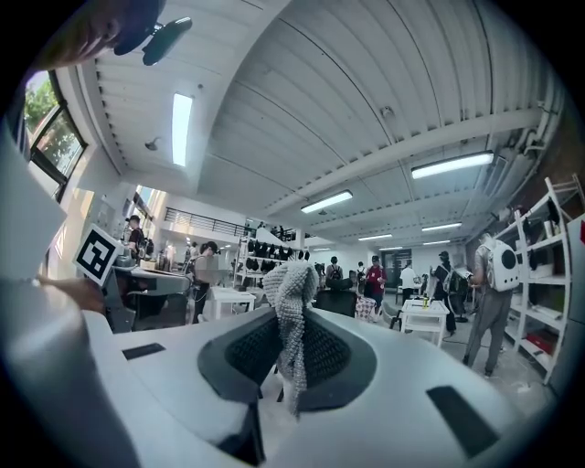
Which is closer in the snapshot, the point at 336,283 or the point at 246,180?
the point at 336,283

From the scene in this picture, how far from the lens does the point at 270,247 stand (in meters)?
3.367

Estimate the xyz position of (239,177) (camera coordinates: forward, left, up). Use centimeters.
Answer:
(248.9, 105.0, 114.5)

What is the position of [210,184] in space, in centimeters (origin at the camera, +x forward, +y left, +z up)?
(267.8, 180.5, 114.6)

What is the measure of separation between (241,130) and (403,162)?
240.0 cm

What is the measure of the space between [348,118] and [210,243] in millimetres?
2550

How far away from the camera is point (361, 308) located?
2.441 m

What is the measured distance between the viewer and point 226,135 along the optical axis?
1526 millimetres

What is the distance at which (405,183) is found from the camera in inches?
83.23

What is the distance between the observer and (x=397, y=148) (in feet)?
4.485

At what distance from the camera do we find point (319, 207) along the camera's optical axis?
2.781 m

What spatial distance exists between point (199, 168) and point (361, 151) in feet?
8.215

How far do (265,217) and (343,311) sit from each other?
10.496 ft

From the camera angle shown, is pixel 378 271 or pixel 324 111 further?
pixel 378 271

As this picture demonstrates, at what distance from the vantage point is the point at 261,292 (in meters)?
2.441

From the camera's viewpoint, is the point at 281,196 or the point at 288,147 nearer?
the point at 288,147

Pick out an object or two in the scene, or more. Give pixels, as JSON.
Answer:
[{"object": "cloth", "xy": [291, 297]}]

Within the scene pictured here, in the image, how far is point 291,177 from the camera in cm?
245.2
